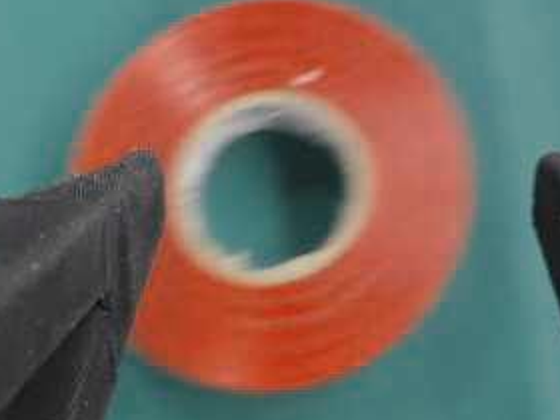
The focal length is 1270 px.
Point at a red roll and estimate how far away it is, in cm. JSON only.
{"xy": [313, 67], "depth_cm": 24.2}
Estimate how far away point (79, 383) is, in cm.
13.8
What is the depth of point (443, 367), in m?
0.24
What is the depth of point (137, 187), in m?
0.15
